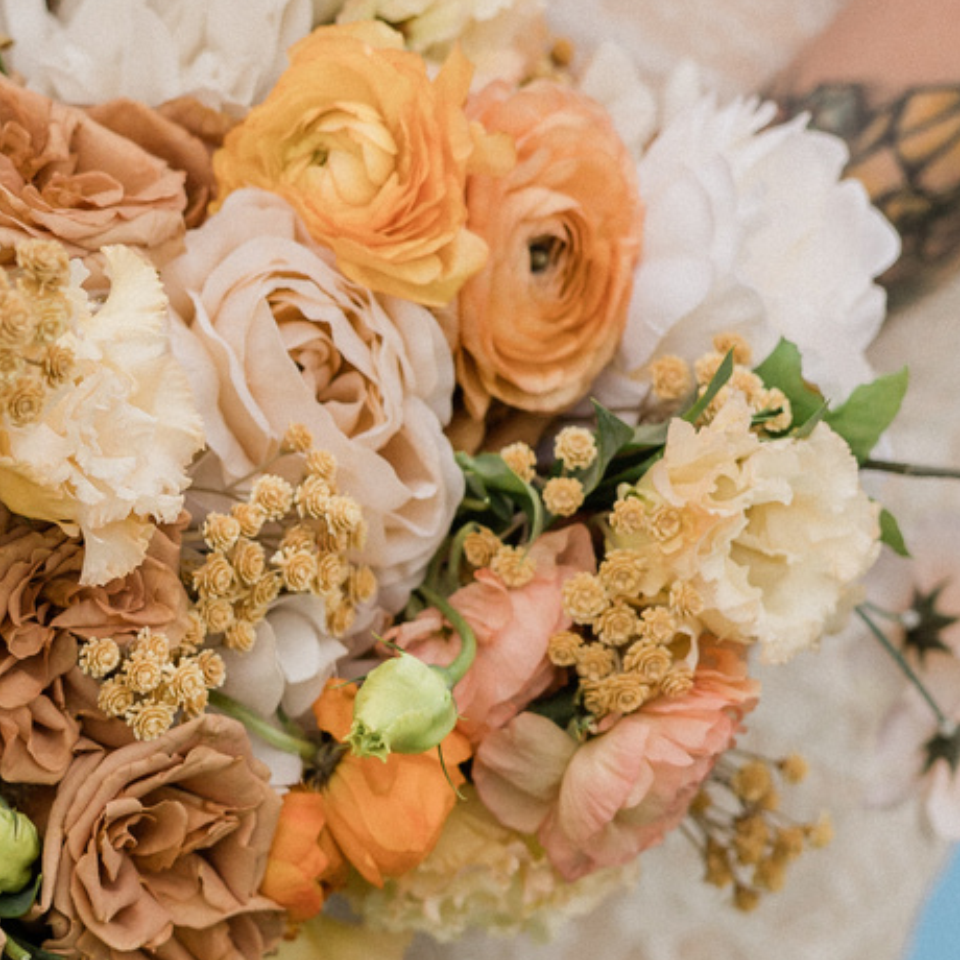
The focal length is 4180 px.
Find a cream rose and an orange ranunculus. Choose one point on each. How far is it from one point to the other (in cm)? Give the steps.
Cream rose: pixel (316, 374), depth ≈ 97.5 cm
Orange ranunculus: pixel (545, 251), depth ≈ 102.5 cm
Offset in the image plane ≈ 6.8 cm
Depth offset = 102.5 - 97.5 = 5.0 cm
Total distance = sqrt(offset in the image plane^2 + depth offset^2) = sqrt(6.8^2 + 5.0^2) = 8.4 cm
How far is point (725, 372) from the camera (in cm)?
100.1
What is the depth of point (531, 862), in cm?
102.1
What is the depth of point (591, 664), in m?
0.984
